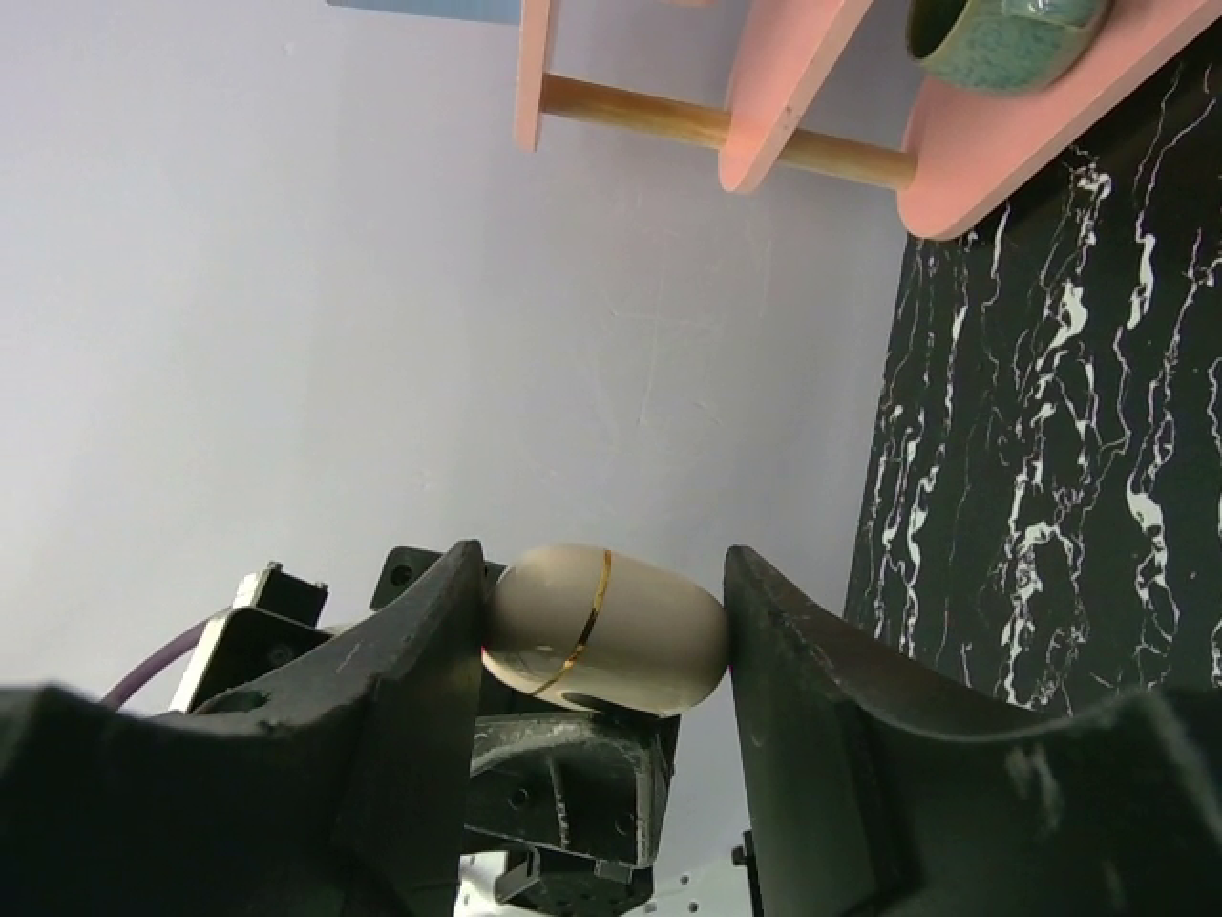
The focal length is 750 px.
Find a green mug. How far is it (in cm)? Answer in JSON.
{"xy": [990, 46], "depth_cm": 42.9}
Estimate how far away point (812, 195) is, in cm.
72.3
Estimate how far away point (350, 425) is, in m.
0.691
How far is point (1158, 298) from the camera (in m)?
0.399
